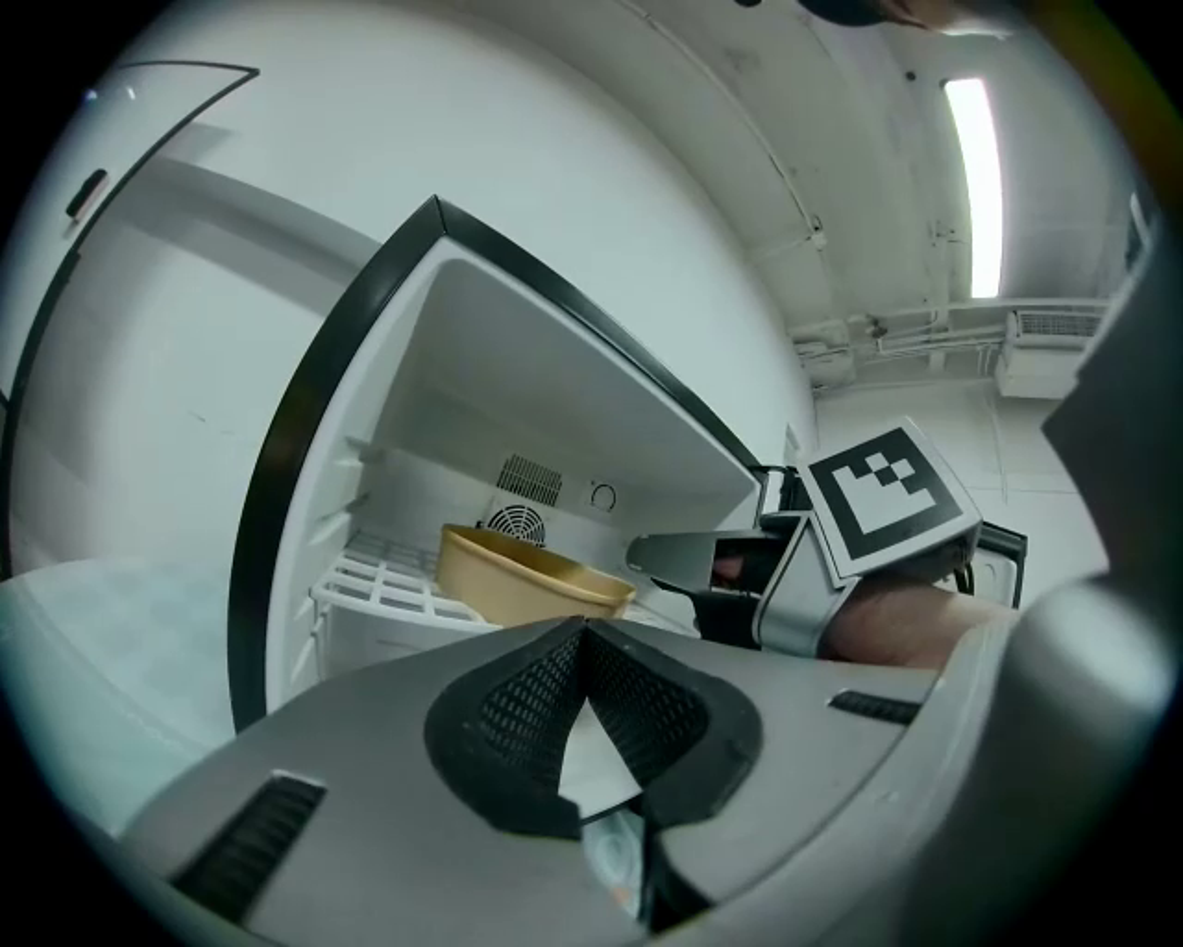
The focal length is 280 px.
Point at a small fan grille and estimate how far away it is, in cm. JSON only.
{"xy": [514, 520], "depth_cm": 34.1}
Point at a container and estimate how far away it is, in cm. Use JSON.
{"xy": [503, 578], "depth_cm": 17.9}
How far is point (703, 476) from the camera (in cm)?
31.0
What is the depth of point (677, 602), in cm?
33.0
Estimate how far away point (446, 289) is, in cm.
12.7
